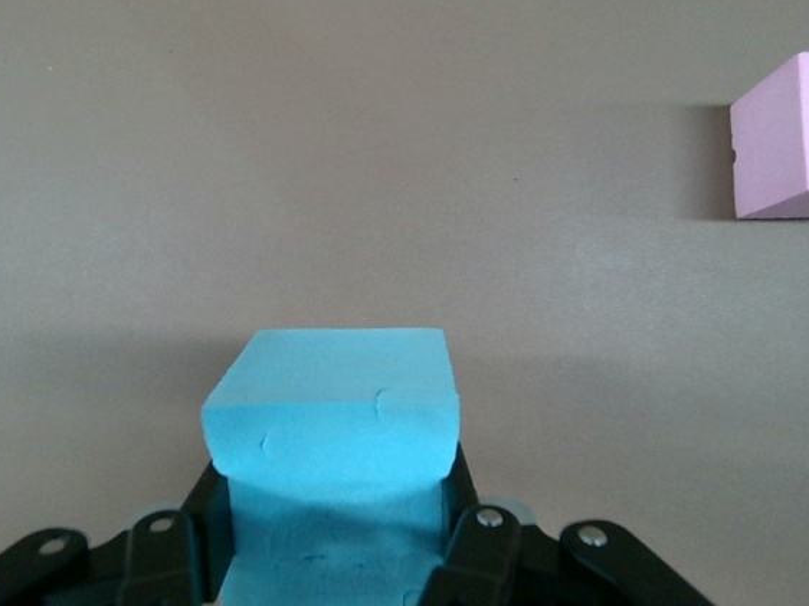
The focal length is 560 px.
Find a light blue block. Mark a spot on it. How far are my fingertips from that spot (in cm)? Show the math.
Where the fingertips would meet: at (341, 465), depth: about 16.4 cm
Light blue block: at (331, 425), depth: about 12.9 cm
Ahead = object depth - fingertip depth = 12.9 - 16.4 = -3.5 cm
Right of the fingertips: about 0.0 cm
Down from the fingertips: about -2.2 cm
Total distance = sqrt(ahead^2 + right^2 + down^2) = sqrt((-3.5)^2 + 0.0^2 + (-2.2)^2) = 4.1 cm
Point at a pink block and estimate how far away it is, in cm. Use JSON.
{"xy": [785, 117], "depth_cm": 23.9}
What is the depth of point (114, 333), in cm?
31.8
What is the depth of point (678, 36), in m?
0.295
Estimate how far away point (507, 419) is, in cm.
28.8
